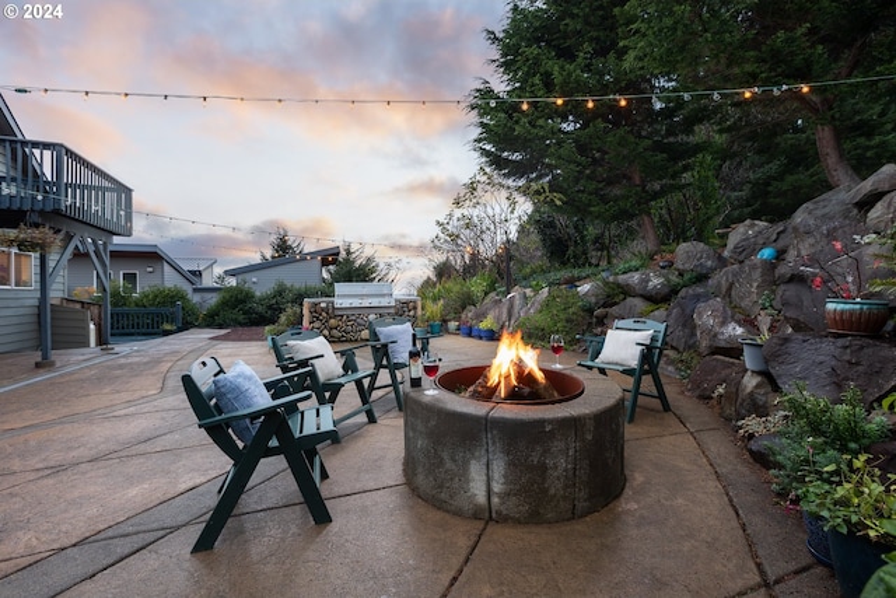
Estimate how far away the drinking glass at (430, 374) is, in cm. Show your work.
Endpoints: (432, 354), (428, 395)
True size ~ 27.1 cm
Size in pixels = sqrt((432 - 428)**2 + (395 - 354)**2) = 41 px
Focal length ~ 420 px
Distance = focal length * true size / size in pixels = 420 * 27.1 / 41 = 277.6 cm
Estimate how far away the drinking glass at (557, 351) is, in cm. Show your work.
Endpoints: (557, 334), (557, 368)
True size ~ 29.1 cm
Size in pixels = 368 - 334 = 34 px
Distance = focal length * true size / size in pixels = 420 * 29.1 / 34 = 359.5 cm
